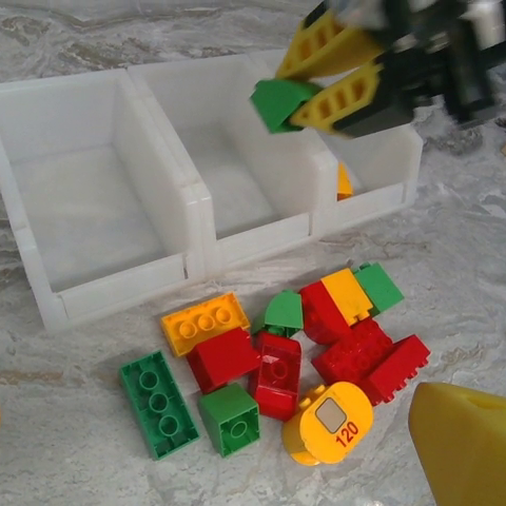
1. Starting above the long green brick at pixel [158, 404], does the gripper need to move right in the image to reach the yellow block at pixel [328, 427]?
yes
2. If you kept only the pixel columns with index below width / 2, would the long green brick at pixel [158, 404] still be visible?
yes
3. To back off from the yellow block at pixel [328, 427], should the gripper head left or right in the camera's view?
left
